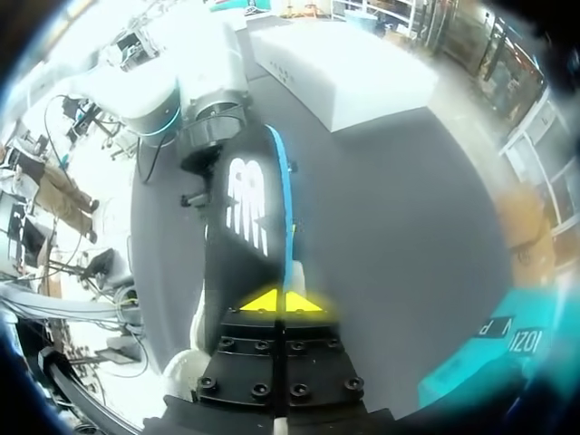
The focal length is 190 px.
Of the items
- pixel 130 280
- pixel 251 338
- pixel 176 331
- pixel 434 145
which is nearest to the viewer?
pixel 251 338

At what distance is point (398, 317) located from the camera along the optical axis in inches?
7.57

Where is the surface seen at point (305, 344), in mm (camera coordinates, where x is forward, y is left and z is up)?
(70, -9, -54)

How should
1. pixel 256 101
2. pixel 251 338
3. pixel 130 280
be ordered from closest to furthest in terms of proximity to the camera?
pixel 251 338, pixel 256 101, pixel 130 280

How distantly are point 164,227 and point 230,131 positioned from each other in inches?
8.75

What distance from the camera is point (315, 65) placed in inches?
8.47

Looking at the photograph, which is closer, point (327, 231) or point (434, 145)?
point (327, 231)

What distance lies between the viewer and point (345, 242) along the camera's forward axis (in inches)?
9.17

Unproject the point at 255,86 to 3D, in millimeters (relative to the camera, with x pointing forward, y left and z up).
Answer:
(359, 67, 305)

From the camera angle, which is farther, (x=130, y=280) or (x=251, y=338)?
(x=130, y=280)

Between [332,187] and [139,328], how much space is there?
3.677 feet

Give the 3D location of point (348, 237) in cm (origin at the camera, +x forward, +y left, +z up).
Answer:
(23.4, -8.2, -2.3)

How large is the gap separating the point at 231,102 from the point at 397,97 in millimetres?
293

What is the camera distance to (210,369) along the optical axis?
0.052 meters

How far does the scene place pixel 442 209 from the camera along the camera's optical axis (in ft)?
0.742

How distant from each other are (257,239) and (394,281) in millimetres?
195

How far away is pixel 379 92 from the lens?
23.4cm

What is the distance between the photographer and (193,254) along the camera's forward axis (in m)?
0.251

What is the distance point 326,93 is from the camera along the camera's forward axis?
236mm

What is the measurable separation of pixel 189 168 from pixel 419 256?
0.961 ft

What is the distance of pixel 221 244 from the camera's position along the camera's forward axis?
0.117 m

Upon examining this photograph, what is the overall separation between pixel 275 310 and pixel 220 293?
45 mm

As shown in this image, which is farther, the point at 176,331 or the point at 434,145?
the point at 434,145
